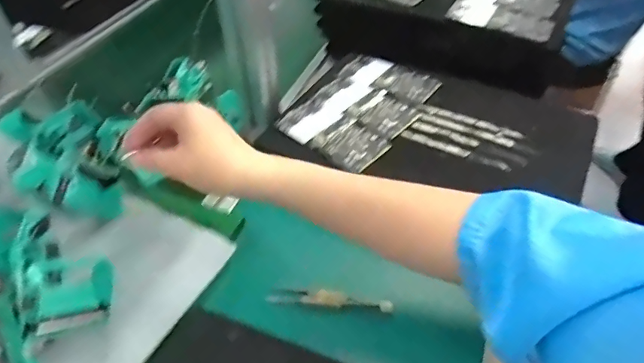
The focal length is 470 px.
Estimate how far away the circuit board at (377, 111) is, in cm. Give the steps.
Edge pixels: (345, 113), (418, 115)
Real size across the line of sight ≈ 9.4 cm
Size in pixels = sqrt((418 - 345)^2 + (115 - 113)^2) = 73 px
Depth = focal length * real size / size in pixels = 470 * 9.4 / 73 = 60.5 cm
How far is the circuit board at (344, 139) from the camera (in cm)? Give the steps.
Edge pixels: (307, 144), (390, 146)
Real size across the line of sight ≈ 9.9 cm
Size in pixels = sqrt((390 - 307)^2 + (146 - 144)^2) = 83 px
Depth = focal length * real size / size in pixels = 470 * 9.9 / 83 = 56.1 cm
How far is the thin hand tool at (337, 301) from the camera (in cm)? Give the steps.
Edge pixels: (270, 293), (394, 305)
Real size across the line of sight ≈ 12.3 cm
Size in pixels = sqrt((394 - 270)^2 + (305 - 293)^2) = 125 px
Depth = focal length * real size / size in pixels = 470 * 12.3 / 125 = 46.2 cm
